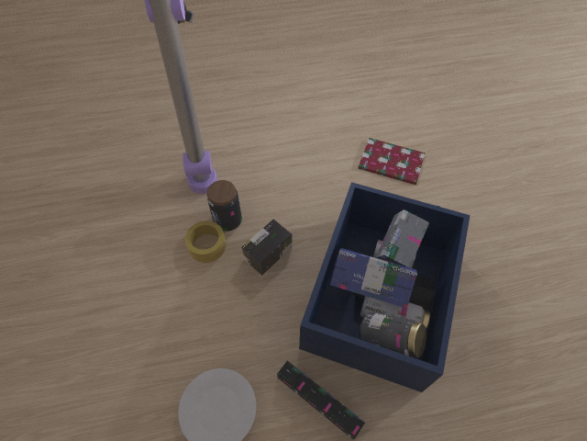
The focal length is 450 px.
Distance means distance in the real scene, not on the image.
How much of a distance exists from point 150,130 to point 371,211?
77.9 cm

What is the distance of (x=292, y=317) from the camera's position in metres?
1.124

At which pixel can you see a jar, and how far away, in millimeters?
(225, 205), 1151 millimeters

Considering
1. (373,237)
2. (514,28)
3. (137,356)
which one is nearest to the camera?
(137,356)

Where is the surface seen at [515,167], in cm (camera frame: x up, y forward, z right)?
(16.4, 138.4, 68.7)

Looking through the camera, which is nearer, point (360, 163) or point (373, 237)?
point (373, 237)

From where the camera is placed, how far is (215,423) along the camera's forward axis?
0.989 meters

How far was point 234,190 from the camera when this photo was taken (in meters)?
1.161

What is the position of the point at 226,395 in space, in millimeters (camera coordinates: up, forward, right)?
(-400, 1020, -154)

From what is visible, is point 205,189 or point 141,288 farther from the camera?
point 205,189

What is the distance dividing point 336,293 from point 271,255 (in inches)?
7.68

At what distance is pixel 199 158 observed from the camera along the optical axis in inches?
48.47

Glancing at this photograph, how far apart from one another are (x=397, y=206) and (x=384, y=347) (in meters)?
0.366

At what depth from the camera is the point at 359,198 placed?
116.4cm

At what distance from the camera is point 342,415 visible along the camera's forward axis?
96.3 cm

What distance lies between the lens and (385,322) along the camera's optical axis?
953 millimetres

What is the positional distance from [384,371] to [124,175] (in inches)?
36.95

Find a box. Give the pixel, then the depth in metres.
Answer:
[403,239], 1.028 metres

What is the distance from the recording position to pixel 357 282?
101.4cm
